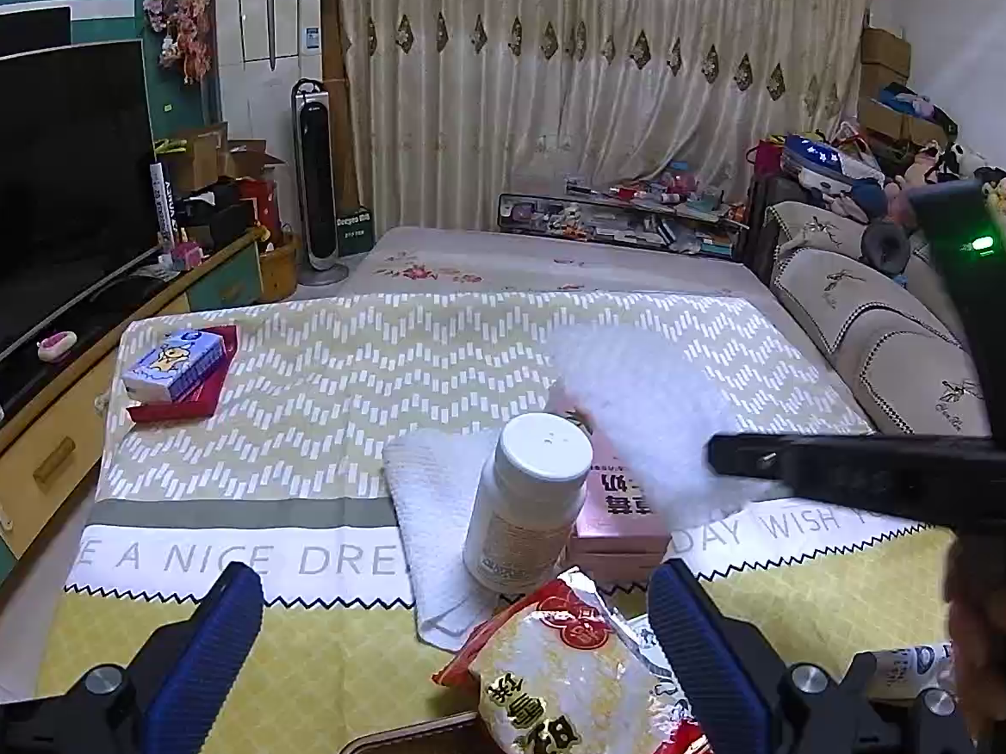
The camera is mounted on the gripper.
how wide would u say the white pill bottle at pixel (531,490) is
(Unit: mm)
42 millimeters

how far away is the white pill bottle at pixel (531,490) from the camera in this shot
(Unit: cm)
20.2 centimeters

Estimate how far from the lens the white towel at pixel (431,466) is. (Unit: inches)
11.8 inches

